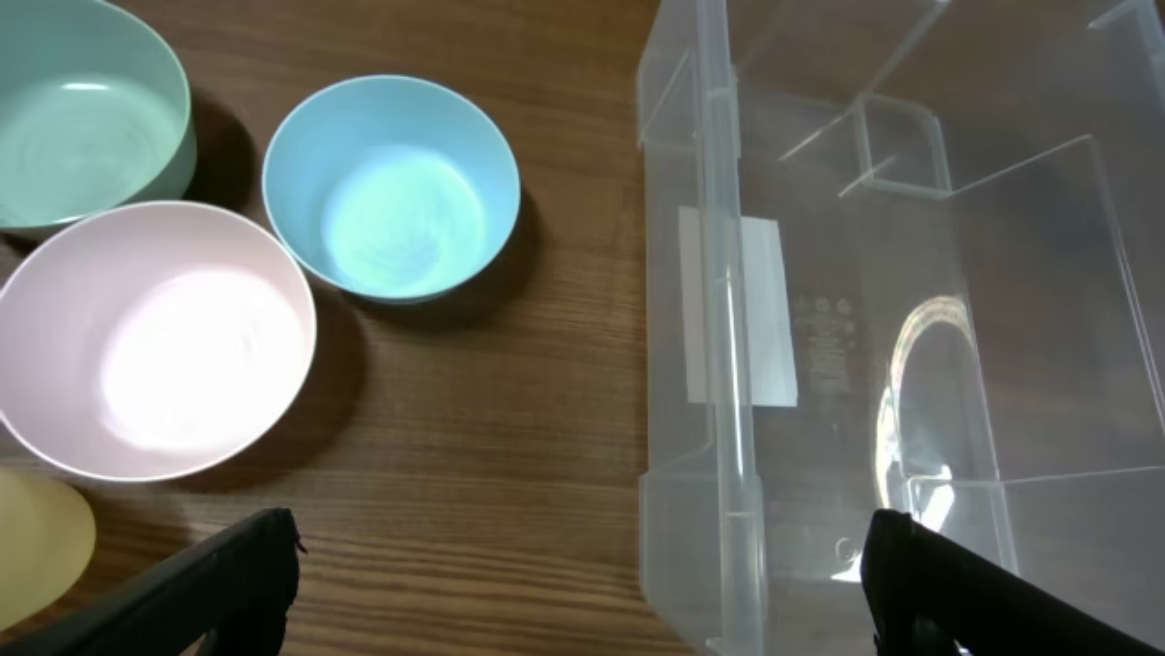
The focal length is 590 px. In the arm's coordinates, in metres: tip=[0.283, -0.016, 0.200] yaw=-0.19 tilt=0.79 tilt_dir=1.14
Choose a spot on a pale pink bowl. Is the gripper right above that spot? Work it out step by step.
Pale pink bowl: pixel (159, 310)
Where the gripper would land: (480, 520)
Gap right in the picture ≈ -0.160 m
Gap up in the picture ≈ 0.094 m
Picture right, in the arm's axes = (cos(yaw), sin(yaw)) = (cos(-0.19), sin(-0.19)) = (0.982, -0.189)
Picture up, in the arm's axes = (-sin(yaw), cos(yaw)) = (0.189, 0.982)
Move = gap right × picture right + gap up × picture up = -0.160 × (0.982, -0.189) + 0.094 × (0.189, 0.982) = (-0.139, 0.123) m
Target = tip + move = (0.283, -0.016) + (-0.139, 0.123) = (0.144, 0.107) m
Distance to move = √((-0.139)² + 0.123²) = 0.186 m
Lined up (within 0.02 m)? 0.186 ≥ 0.02, so no
